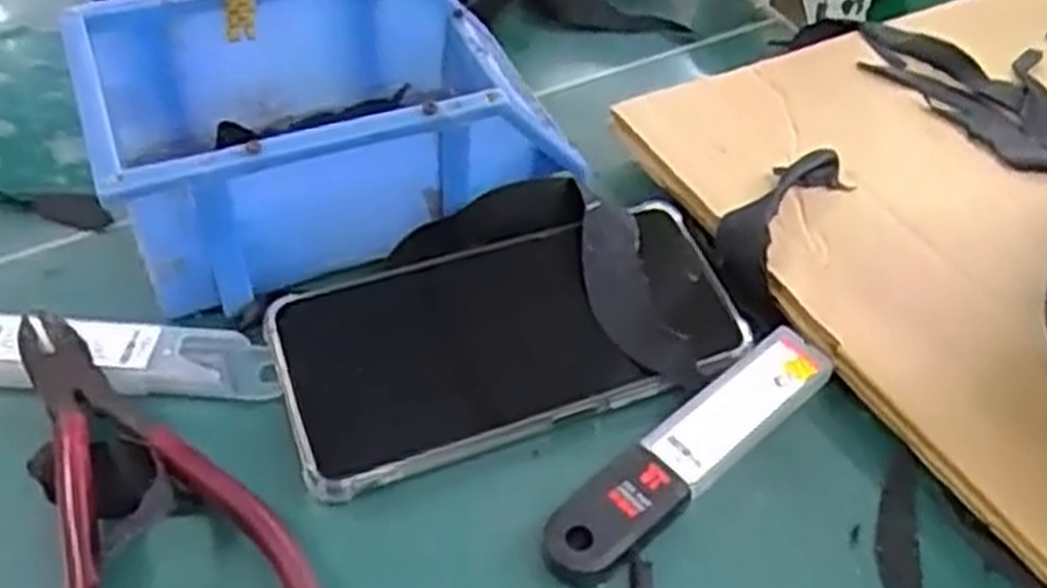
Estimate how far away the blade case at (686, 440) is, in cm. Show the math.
Opposite edges: (549, 569), (816, 348)
Physical size across the line of sight ≈ 12.0 cm
Size in pixels = √((816 − 549)² + (569 − 348)²) = 347 px
Focal length ≈ 1010 px
Distance from the camera = focal length × physical size / size in pixels = 1010 × 12.0 / 347 = 34.9 cm
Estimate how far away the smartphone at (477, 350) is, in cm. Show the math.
Opposite edges: (285, 409), (708, 267)
Physical size across the line of sight ≈ 16.6 cm
Size in pixels = √((708 − 285)² + (409 − 267)²) = 446 px
Distance from the camera = focal length × physical size / size in pixels = 1010 × 16.6 / 446 = 37.6 cm
